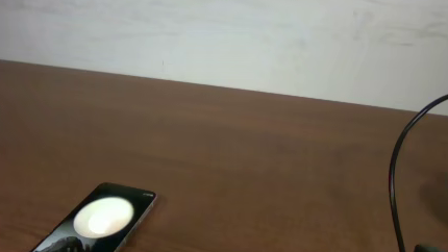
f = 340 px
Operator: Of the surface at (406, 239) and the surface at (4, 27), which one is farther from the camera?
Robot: the surface at (4, 27)
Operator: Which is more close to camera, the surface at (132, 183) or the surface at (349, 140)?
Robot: the surface at (132, 183)
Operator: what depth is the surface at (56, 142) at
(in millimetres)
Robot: 487 millimeters
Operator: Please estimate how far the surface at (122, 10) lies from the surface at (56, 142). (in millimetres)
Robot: 299 millimeters
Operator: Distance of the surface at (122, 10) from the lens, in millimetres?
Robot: 659 millimeters
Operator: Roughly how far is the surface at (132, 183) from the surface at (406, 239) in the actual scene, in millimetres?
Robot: 301 millimeters
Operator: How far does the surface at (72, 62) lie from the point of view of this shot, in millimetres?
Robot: 751 millimeters
